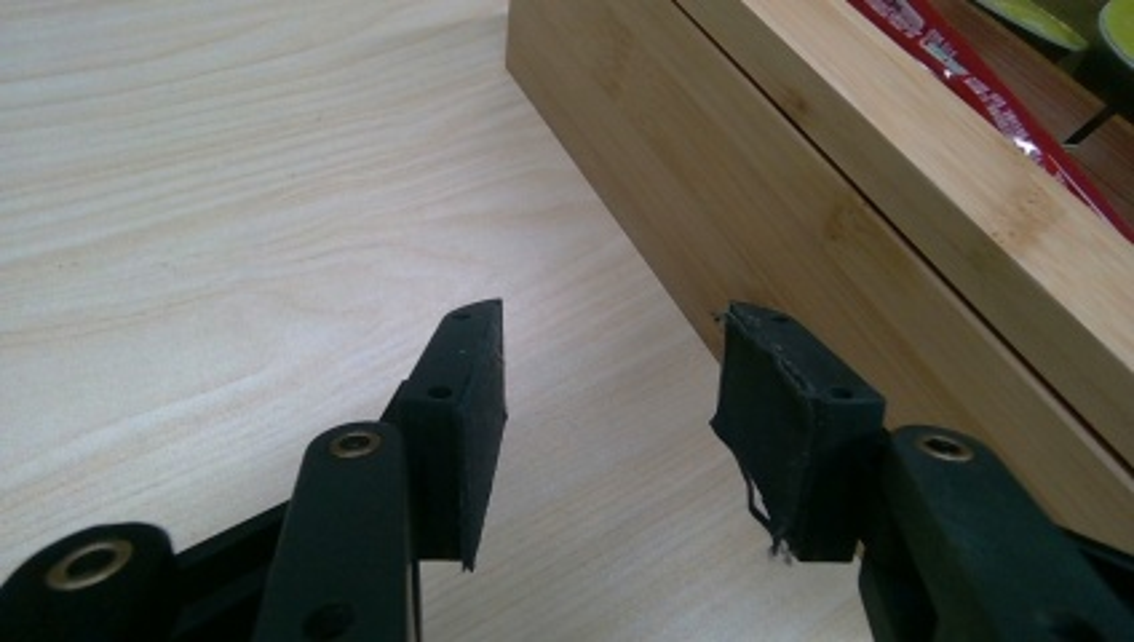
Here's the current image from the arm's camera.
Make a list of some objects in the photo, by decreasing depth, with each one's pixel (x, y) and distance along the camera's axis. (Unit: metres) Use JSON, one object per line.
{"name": "red packet", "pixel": [913, 25], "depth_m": 0.148}
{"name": "wooden box", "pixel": [795, 159], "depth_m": 0.121}

